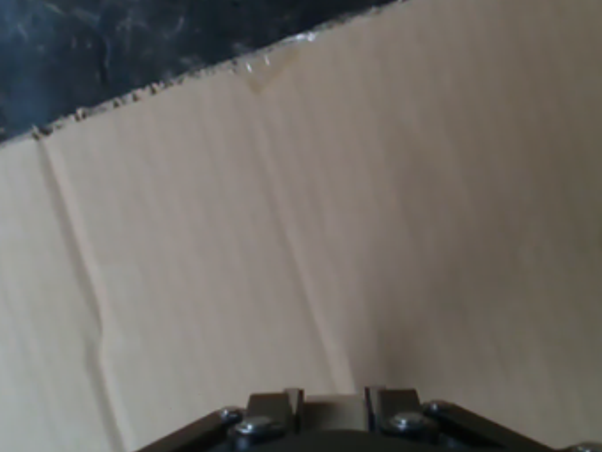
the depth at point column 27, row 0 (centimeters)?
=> 30.6cm
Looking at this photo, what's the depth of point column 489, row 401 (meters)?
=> 0.290m
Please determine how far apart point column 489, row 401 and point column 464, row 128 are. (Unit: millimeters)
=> 99mm
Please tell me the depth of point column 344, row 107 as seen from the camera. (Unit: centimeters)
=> 28.5cm
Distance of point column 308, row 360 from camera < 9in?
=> no
